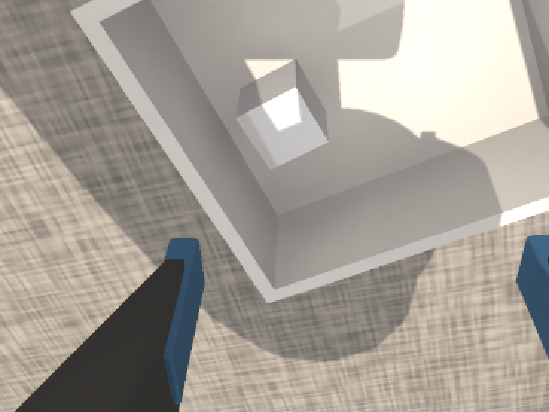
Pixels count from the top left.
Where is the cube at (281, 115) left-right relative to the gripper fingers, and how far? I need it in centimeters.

1.9 cm to the left

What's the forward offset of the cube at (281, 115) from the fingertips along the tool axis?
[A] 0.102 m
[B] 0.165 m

A

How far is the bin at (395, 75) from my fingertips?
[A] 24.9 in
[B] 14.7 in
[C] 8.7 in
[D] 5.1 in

D

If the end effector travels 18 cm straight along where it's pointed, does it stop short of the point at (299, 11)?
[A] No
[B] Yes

A

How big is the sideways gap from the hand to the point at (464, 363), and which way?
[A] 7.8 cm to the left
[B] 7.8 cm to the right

B

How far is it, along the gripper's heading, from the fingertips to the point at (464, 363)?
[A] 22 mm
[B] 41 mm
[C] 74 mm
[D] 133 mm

D

